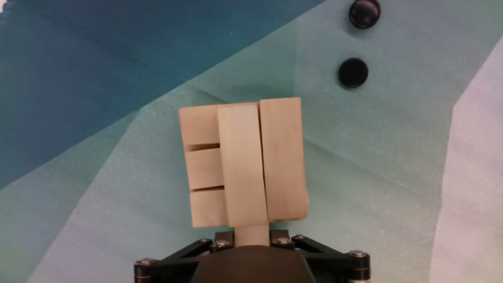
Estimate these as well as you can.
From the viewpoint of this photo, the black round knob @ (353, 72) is 269 mm away.
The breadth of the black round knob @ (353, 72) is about 22 mm.
